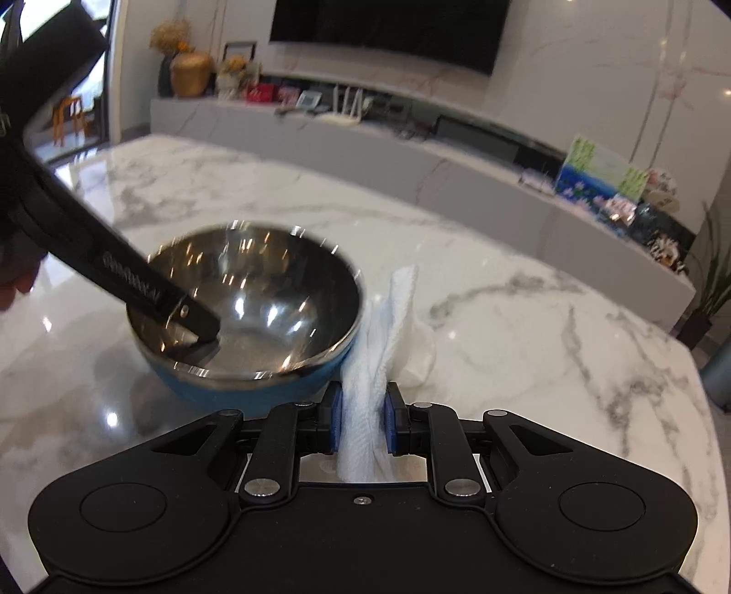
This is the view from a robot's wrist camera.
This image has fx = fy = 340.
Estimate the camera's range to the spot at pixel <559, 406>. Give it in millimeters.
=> 240
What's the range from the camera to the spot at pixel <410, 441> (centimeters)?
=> 9.5
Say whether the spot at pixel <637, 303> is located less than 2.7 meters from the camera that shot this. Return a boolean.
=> true
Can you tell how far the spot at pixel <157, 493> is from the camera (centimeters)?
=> 4.8
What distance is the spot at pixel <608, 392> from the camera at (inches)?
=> 10.3
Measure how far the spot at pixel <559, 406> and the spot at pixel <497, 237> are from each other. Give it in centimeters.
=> 120.7
